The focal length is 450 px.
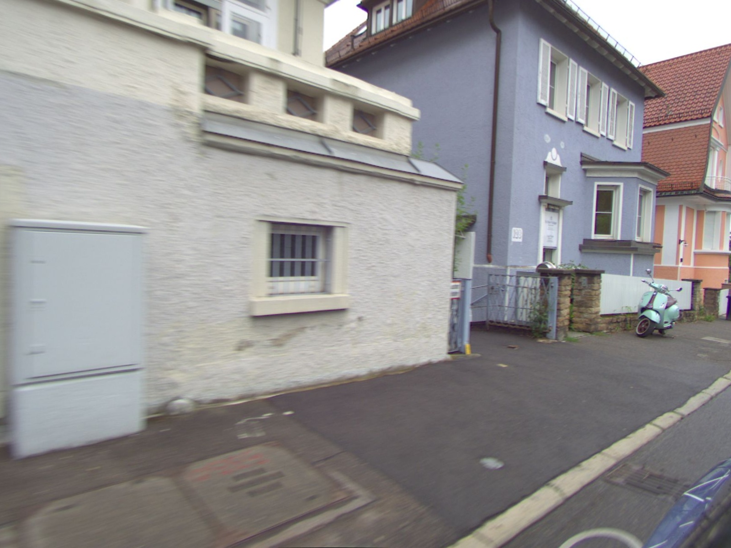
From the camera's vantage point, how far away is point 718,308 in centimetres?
1794

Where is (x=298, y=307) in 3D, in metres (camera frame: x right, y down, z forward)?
(-0.66, 0.31, 4.37)

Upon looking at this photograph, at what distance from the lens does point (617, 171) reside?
13938 mm

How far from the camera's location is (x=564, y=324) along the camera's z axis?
8.82 metres

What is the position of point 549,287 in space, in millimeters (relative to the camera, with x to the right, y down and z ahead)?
(3455, 244, 8825)

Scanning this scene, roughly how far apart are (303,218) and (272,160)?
0.61 metres

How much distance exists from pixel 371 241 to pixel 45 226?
3171mm

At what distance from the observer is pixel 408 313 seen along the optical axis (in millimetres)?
5602

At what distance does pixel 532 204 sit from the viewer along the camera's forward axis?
11787 millimetres

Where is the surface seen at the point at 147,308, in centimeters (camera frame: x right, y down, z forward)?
(-172, 27, 346)

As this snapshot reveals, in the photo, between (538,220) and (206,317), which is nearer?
(206,317)

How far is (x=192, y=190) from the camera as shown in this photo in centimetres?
365

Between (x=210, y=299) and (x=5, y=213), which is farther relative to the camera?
(x=210, y=299)

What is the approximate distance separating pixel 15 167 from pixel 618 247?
14757 mm

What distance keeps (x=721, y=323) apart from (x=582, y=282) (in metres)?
8.49

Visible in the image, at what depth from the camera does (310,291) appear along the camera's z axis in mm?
4645

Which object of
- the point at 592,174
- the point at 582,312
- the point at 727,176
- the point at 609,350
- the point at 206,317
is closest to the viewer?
the point at 206,317

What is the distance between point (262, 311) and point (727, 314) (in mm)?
21186

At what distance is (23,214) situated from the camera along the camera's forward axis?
2844mm

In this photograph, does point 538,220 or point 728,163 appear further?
point 728,163

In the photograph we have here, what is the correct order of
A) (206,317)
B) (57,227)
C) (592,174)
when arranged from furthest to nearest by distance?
(592,174) → (206,317) → (57,227)

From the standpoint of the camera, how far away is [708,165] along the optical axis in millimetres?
20870

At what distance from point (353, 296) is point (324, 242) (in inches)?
25.6
